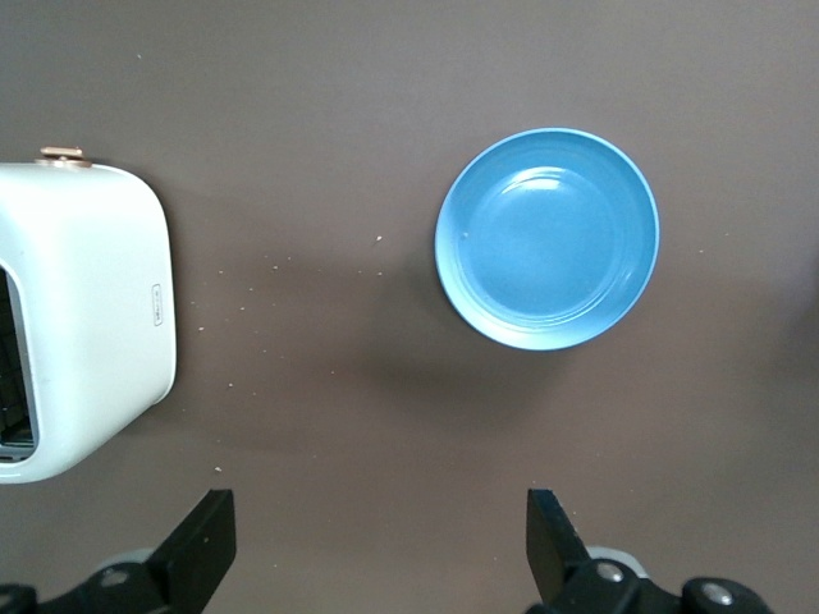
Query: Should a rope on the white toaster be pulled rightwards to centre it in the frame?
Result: Yes
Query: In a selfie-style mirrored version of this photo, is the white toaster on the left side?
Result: No
